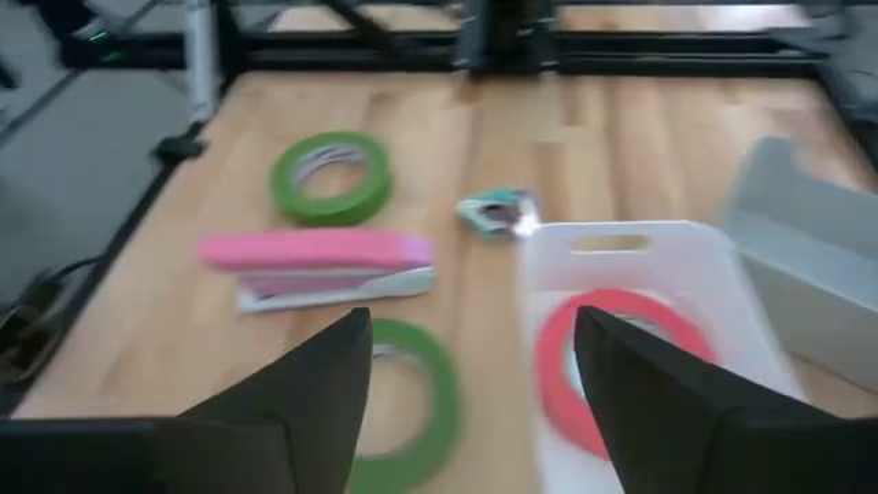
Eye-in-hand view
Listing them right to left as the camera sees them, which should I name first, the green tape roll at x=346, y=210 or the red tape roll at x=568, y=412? the red tape roll
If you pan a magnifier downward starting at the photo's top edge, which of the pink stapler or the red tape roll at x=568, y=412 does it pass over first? the pink stapler
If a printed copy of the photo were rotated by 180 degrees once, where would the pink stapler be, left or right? right
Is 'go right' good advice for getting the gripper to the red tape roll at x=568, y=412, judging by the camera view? yes
